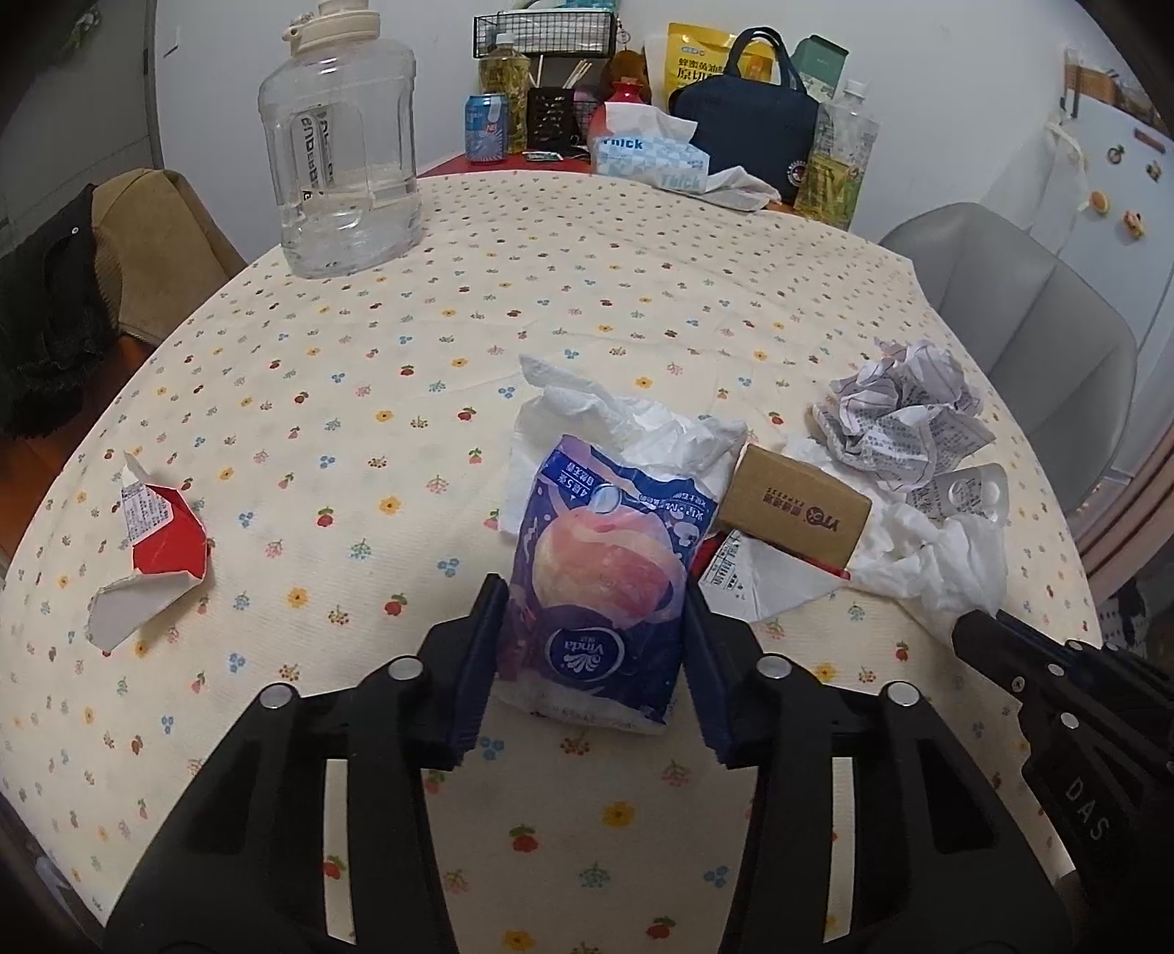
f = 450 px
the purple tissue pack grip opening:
4.3 cm
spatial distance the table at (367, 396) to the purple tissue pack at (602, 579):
14.9 cm
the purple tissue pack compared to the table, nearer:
The purple tissue pack
